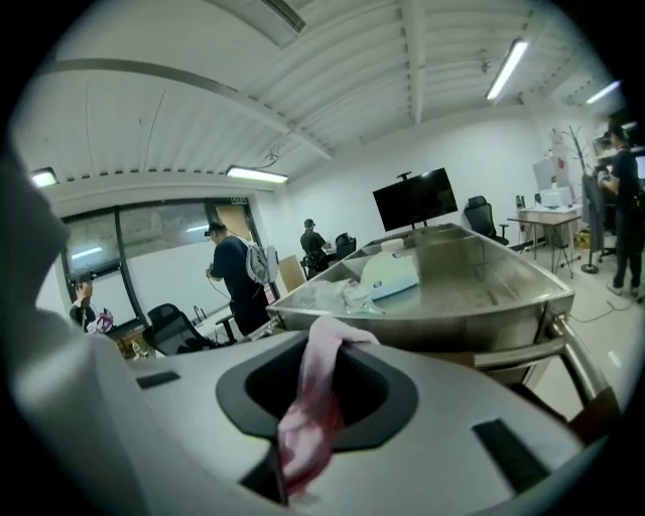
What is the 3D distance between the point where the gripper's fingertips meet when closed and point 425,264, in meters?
0.449

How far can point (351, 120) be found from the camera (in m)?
1.975

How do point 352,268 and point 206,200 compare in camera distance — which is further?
point 206,200

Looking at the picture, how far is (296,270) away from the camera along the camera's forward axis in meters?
3.688

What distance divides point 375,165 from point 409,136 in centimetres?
86.3

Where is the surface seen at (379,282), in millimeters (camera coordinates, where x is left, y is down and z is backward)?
(-139, 66, -359)

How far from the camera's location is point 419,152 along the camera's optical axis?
2.120m

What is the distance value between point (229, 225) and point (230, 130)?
5.984ft

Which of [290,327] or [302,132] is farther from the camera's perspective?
[302,132]

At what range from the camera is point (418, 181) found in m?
1.979

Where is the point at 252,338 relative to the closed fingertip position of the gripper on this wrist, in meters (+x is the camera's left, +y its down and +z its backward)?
(0.125, 0.100, -0.141)

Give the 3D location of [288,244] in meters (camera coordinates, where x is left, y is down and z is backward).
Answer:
(0.839, -0.286, -3.639)

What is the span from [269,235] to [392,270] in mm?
3226

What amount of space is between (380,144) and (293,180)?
2073 mm

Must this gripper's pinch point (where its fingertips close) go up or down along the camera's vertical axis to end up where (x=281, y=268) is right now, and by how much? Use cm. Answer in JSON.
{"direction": "down", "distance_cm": 23.0}

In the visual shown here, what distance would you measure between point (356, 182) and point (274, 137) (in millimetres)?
1688

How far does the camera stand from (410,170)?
7.519 ft

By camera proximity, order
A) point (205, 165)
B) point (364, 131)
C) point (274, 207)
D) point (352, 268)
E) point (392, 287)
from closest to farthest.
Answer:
point (392, 287)
point (352, 268)
point (205, 165)
point (364, 131)
point (274, 207)

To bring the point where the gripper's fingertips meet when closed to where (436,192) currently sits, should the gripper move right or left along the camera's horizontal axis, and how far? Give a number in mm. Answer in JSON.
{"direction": "right", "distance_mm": 1742}

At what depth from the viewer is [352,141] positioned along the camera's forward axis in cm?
258.5

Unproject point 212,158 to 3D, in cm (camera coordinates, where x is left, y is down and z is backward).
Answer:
(173.3, -152.4, -181.1)

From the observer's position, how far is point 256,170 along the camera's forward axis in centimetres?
205.1

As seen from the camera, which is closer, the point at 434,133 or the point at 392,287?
the point at 392,287

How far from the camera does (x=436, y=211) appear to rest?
6.441ft

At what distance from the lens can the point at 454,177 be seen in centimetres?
196.7

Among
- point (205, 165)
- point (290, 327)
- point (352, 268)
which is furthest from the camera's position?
point (205, 165)

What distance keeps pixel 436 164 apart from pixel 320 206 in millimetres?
2419
